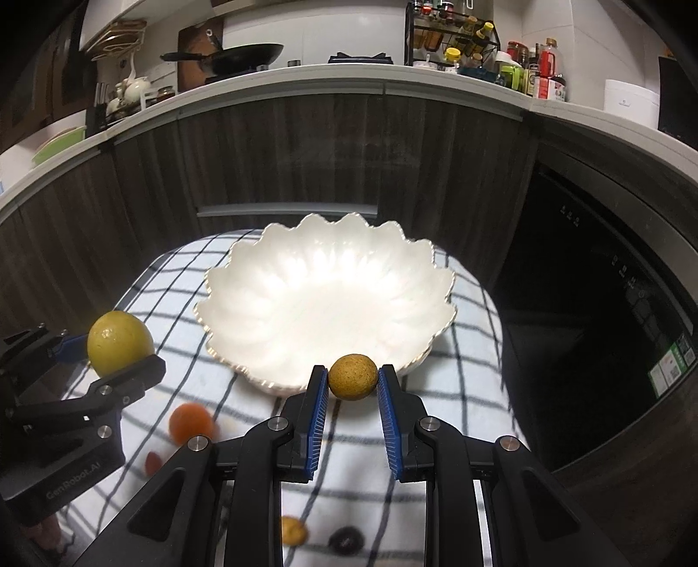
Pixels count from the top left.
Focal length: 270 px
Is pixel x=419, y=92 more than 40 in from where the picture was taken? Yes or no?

no

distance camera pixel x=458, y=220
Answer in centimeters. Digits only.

69.8

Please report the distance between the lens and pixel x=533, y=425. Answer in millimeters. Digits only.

477

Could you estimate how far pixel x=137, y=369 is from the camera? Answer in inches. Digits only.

4.1

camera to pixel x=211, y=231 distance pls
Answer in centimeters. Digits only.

79.7

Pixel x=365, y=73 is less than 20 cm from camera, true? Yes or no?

no

